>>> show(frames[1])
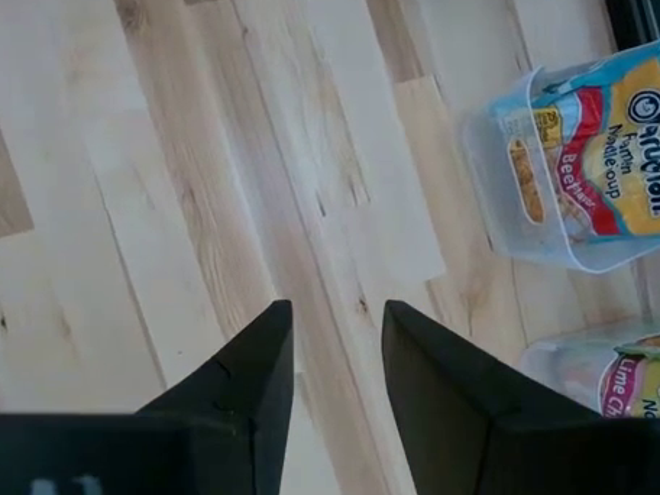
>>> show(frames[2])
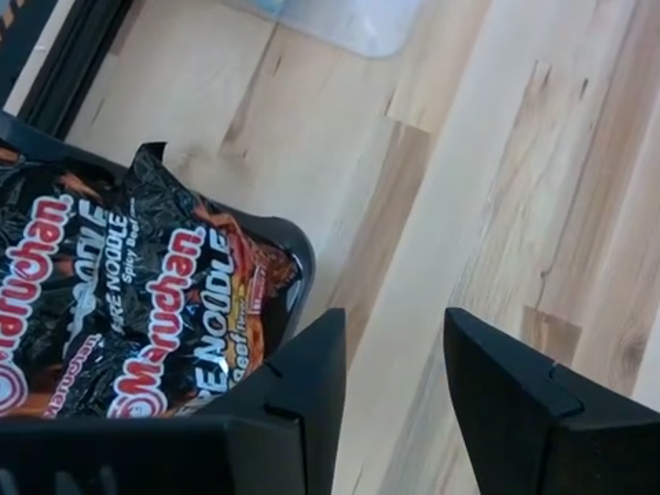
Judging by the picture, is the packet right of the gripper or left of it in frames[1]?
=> right
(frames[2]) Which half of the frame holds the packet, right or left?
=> left
